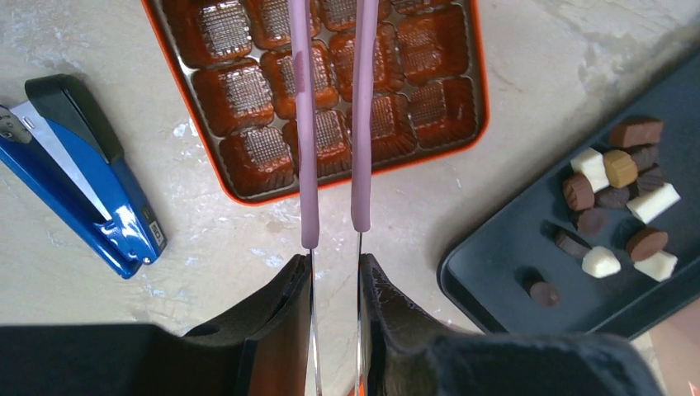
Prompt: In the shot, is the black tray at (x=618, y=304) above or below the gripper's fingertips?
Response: The black tray at (x=618, y=304) appears below the gripper's fingertips in the shot.

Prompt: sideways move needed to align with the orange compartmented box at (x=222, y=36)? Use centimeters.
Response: Measured sideways from the fingers, the position of the orange compartmented box at (x=222, y=36) is 8.5 centimeters to the left.

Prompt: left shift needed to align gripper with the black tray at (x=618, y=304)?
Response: No.

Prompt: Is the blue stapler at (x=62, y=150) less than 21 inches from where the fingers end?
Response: Yes.

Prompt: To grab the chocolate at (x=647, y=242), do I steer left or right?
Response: To reach the chocolate at (x=647, y=242), the hand has to go right.

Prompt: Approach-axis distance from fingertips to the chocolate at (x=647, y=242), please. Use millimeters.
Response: In the pointing direction, the distance still to close between the jaws and the chocolate at (x=647, y=242) is 116 millimeters.

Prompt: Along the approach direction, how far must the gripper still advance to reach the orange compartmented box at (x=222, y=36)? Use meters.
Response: In the pointing direction, the distance still to close between the jaws and the orange compartmented box at (x=222, y=36) is 0.170 meters.

